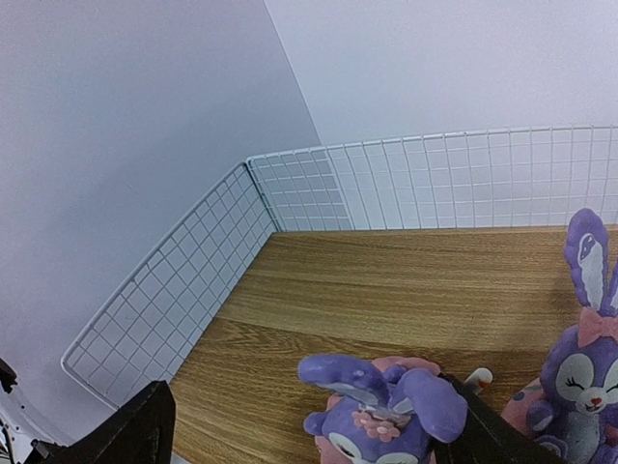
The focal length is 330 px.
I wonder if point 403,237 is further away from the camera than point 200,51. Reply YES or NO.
NO
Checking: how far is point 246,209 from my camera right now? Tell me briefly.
The estimated depth of point 246,209 from the camera is 0.263 m.
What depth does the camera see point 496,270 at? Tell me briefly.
Point 496,270 is at a depth of 0.169 m.
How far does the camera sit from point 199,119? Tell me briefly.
The depth of point 199,119 is 0.581 m.
